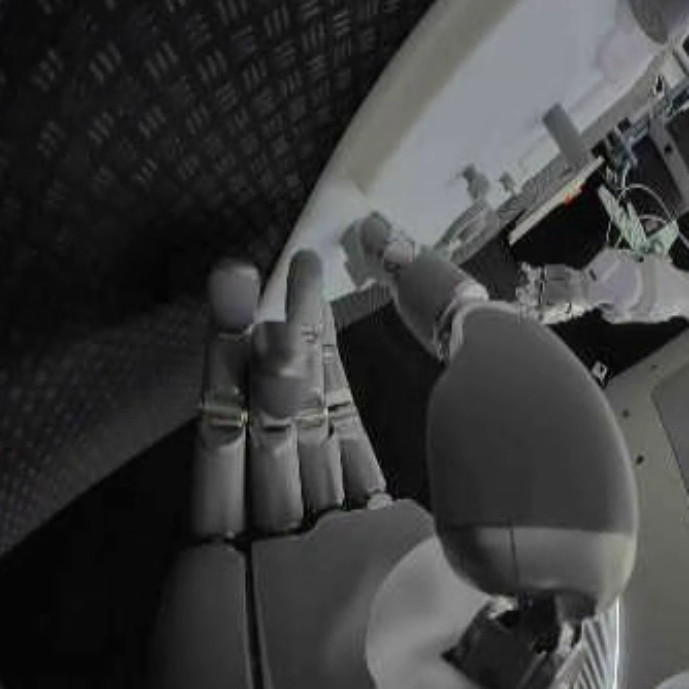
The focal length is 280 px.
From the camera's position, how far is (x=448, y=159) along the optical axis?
0.111 metres

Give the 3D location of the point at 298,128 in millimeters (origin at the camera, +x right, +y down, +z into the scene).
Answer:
(-16, -54, 78)

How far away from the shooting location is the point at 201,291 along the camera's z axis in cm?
11.1

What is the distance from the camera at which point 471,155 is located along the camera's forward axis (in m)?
0.121

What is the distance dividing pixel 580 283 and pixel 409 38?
1.432 feet

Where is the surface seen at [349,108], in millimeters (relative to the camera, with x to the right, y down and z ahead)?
(0, -64, 82)

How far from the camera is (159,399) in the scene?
0.507 ft

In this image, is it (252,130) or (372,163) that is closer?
(252,130)

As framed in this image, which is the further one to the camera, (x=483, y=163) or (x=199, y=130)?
(x=483, y=163)

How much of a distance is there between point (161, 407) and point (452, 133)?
0.673ft

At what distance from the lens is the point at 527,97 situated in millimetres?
92

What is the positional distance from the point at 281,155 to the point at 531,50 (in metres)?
0.095

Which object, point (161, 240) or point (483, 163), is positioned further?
point (483, 163)

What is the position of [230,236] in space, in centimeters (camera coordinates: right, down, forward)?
(-4.3, -3.2, 9.8)

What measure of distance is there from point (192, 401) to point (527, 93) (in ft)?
0.844

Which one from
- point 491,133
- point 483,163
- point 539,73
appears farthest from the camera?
point 483,163

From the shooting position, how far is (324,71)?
0.212 ft

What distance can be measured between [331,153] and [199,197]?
0.049 meters

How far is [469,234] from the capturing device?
277 mm

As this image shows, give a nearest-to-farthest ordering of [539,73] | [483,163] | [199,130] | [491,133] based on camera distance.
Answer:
1. [199,130]
2. [539,73]
3. [491,133]
4. [483,163]

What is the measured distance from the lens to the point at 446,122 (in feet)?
0.273

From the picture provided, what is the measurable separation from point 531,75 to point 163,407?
0.250 meters

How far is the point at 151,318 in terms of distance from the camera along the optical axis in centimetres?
9.9
